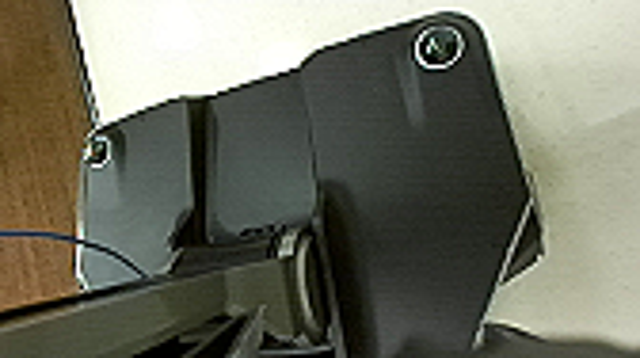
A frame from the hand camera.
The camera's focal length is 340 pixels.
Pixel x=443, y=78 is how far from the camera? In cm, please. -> 40 cm
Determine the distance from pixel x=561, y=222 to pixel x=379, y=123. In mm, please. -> 419 mm
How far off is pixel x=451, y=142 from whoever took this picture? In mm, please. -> 387 mm
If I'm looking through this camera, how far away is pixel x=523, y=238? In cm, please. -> 37 cm
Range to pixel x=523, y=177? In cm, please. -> 36 cm
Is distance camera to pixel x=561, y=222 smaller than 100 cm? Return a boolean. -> true
